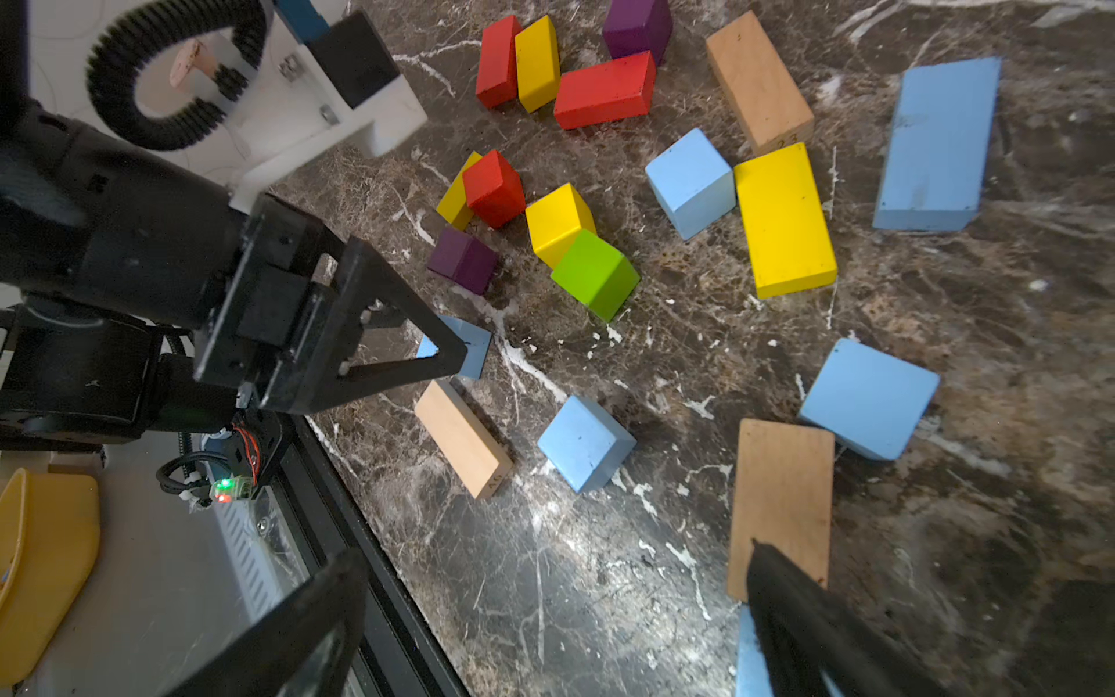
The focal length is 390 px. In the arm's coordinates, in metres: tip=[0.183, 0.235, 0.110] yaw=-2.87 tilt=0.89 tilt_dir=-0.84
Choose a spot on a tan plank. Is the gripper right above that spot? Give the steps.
Tan plank: pixel (780, 507)
Spot straight below the gripper: (663, 526)
Error right in the picture ≈ 0.049 m
Error up in the picture ≈ 0.010 m
Picture right, in the arm's axes = (cos(yaw), sin(yaw)) = (cos(-2.87), sin(-2.87)) = (-0.963, -0.268)
Picture up, in the arm's axes = (-sin(yaw), cos(yaw)) = (0.268, -0.963)
Move = error right · picture right + error up · picture up = 0.049 · (-0.963, -0.268) + 0.010 · (0.268, -0.963) = (-0.045, -0.023) m
New position = tip + move = (0.183, 0.235) + (-0.045, -0.023) = (0.138, 0.212) m
Length of the move = √((-0.045)² + (-0.023)²) = 0.051 m
Lined up (within 0.02 m)? 0.051 ≥ 0.02, so no
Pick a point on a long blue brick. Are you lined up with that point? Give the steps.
Long blue brick: pixel (938, 146)
Spot straight below the gripper: (663, 526)
Error right in the picture ≈ 0.121 m
Error up in the picture ≈ 0.134 m
Picture right, in the arm's axes = (cos(yaw), sin(yaw)) = (cos(-2.87), sin(-2.87)) = (-0.963, -0.268)
Picture up, in the arm's axes = (-sin(yaw), cos(yaw)) = (0.268, -0.963)
Move = error right · picture right + error up · picture up = 0.121 · (-0.963, -0.268) + 0.134 · (0.268, -0.963) = (-0.081, -0.161) m
New position = tip + move = (0.183, 0.235) + (-0.081, -0.161) = (0.102, 0.074) m
Length of the move = √((-0.081)² + (-0.161)²) = 0.180 m
Lined up (within 0.02 m)? 0.180 ≥ 0.02, so no
